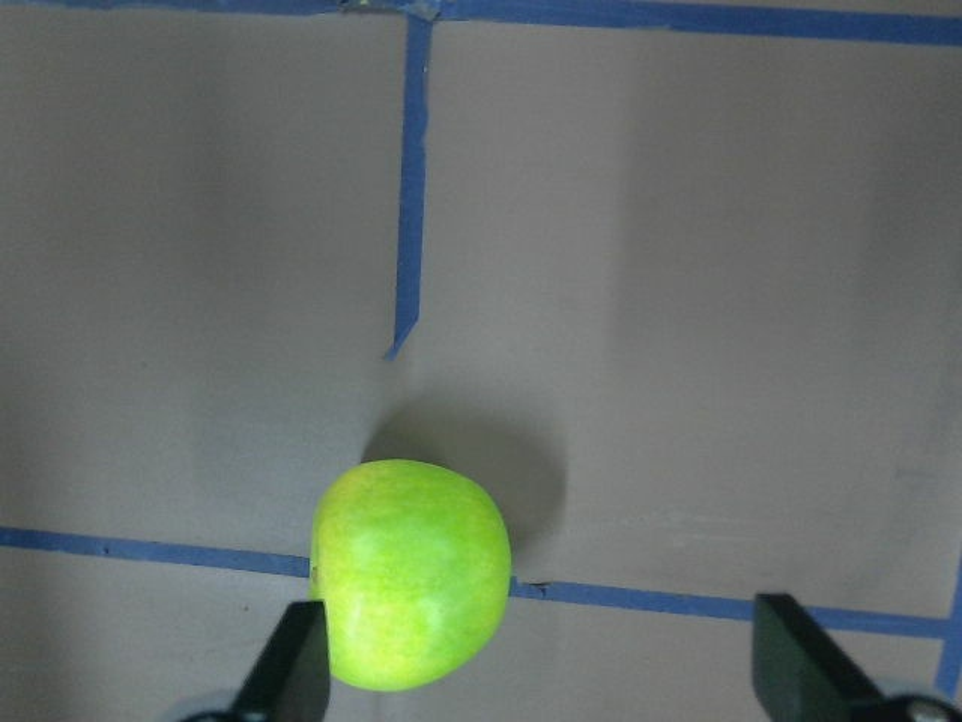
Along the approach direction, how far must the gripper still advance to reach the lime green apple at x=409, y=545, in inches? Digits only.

2.8

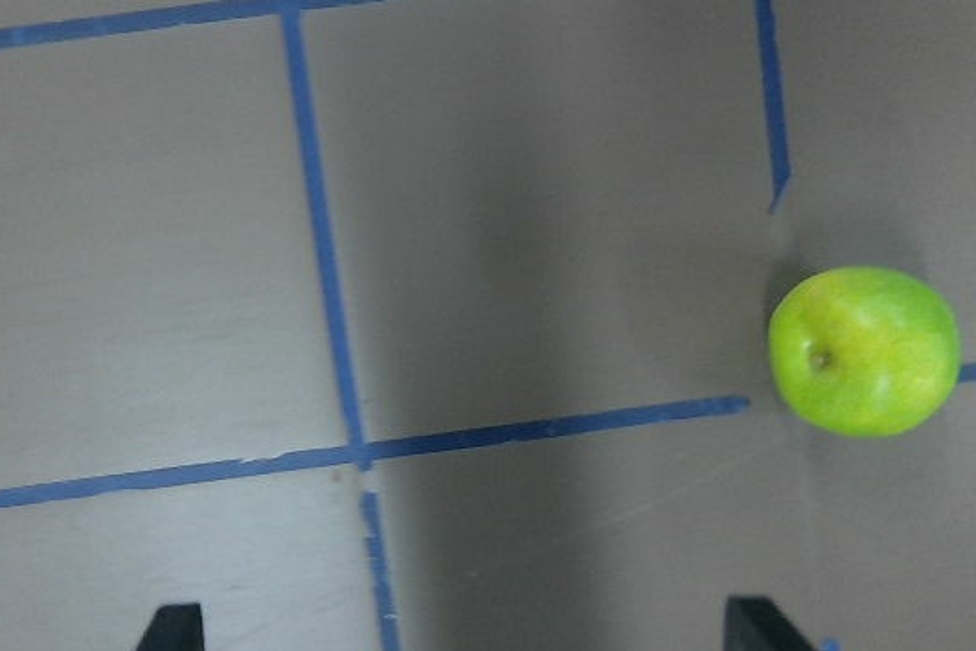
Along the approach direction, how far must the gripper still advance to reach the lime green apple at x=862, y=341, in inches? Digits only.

9.8

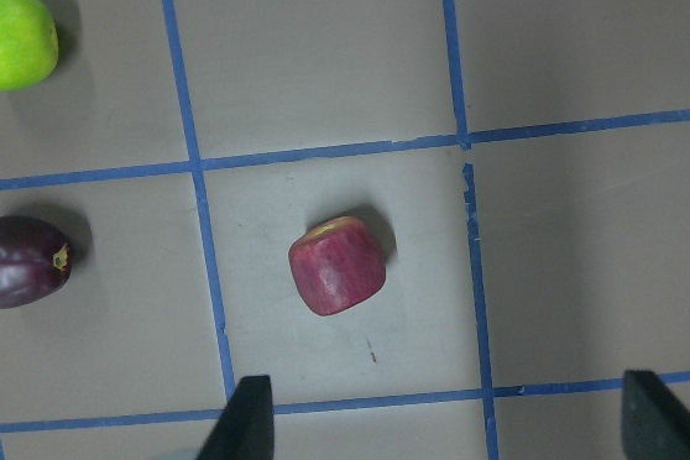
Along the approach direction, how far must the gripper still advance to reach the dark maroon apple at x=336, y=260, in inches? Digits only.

11.3

